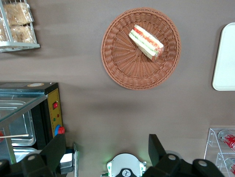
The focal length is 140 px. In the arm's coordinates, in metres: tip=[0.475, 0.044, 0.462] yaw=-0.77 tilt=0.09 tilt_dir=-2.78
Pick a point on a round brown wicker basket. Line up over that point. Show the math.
Round brown wicker basket: pixel (121, 70)
Going straight down, the gripper lands at: (118, 77)
Offset right in the picture: about 0.010 m
Offset up in the picture: about 0.027 m
Picture right, in the arm's axes = (cos(yaw), sin(yaw)) = (cos(-0.77), sin(-0.77)) = (0.718, -0.696)
Picture up, in the arm's axes = (-sin(yaw), cos(yaw)) = (0.696, 0.718)
Move = offset right * picture right + offset up * picture up = 0.010 * (0.718, -0.696) + 0.027 * (0.696, 0.718) = (0.026, 0.012) m
New position = tip + move = (0.475, 0.044) + (0.026, 0.012) = (0.501, 0.056) m
Distance to move = sqrt(0.026^2 + 0.012^2) = 0.029 m
Lined up already (within 0.02 m)? 0.029 >= 0.02, so no
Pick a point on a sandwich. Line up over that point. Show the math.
Sandwich: pixel (146, 42)
Going straight down, the gripper lands at: (118, 77)
Offset right in the picture: about 0.096 m
Offset up in the picture: about 0.128 m
Picture right, in the arm's axes = (cos(yaw), sin(yaw)) = (cos(-0.77), sin(-0.77)) = (0.718, -0.696)
Picture up, in the arm's axes = (-sin(yaw), cos(yaw)) = (0.696, 0.718)
Move = offset right * picture right + offset up * picture up = 0.096 * (0.718, -0.696) + 0.128 * (0.696, 0.718) = (0.158, 0.025) m
New position = tip + move = (0.475, 0.044) + (0.158, 0.025) = (0.633, 0.069) m
Distance to move = sqrt(0.158^2 + 0.025^2) = 0.160 m
Lined up already (within 0.02 m)? 0.160 >= 0.02, so no
